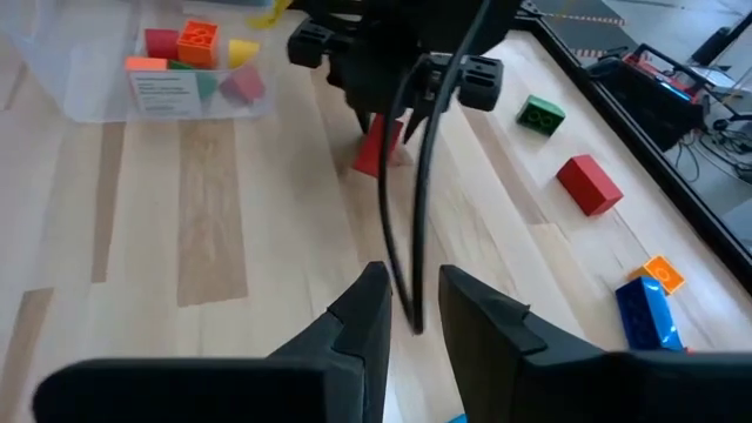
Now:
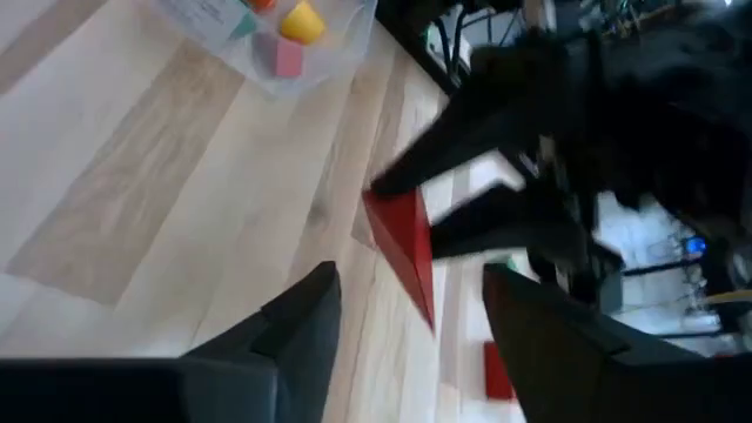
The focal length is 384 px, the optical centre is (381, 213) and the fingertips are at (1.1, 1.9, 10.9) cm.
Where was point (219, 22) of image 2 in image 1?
[187, 94]
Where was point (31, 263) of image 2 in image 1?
[187, 295]
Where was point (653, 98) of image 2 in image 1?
out of view
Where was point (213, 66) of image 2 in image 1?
[206, 125]
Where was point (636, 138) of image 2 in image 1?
out of view
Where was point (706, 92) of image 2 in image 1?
out of view
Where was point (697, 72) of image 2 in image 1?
out of view
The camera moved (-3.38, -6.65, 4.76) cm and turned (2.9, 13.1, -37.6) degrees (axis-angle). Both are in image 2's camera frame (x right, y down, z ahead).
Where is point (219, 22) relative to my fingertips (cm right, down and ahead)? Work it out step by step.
In image 1: (187, 94)
Lens distortion: small
With the camera's turn undone = (187, 94) rotated by (-2.9, -13.1, 37.6) degrees = (200, -31)
Parallax in y = -31 - 22 = -53 px
Pixels from centre = -31 - 213 = -244 px
Depth = (focal length × move down - pixels from centre × move ahead) / parallax = (384 × (-6.65) - (-244) × 4.76) / (-53) = (-2553.6 - (-1161.44)) / (-53) = -1392.16 / (-53) = 26.3 cm
Right of the camera ≈ -11.3 cm
Down from the camera ≈ -13.1 cm
From the fingertips = (right, down, depth) - fingertips = (-11.3, -13.1, 26.3) - (1.1, 1.9, 10.9) = (-12.4, -15.0, 15.4) cm
If I closed now, would that point be between the fingertips? no
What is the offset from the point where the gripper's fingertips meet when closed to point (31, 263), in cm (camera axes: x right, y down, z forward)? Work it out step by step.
In image 1: (187, 295)
Lens distortion: small
With the camera's turn undone = (187, 295) rotated by (-2.9, -13.1, 37.6) degrees = (46, 139)
Parallax in y = 139 - 263 = -124 px
Pixels from centre = 139 - 213 = -74 px
Depth = (focal length × move down - pixels from centre × move ahead) / parallax = (384 × (-6.65) - (-74) × 4.76) / (-124) = (-2553.6 - (-352.24)) / (-124) = -2201.36 / (-124) = 17.8 cm
Right of the camera ≈ -16.5 cm
Down from the camera ≈ 2.4 cm
From the fingertips = (right, down, depth) - fingertips = (-16.5, 2.4, 17.8) - (1.1, 1.9, 10.9) = (-17.6, 0.5, 6.9) cm
If I closed now, would that point be between the fingertips? no
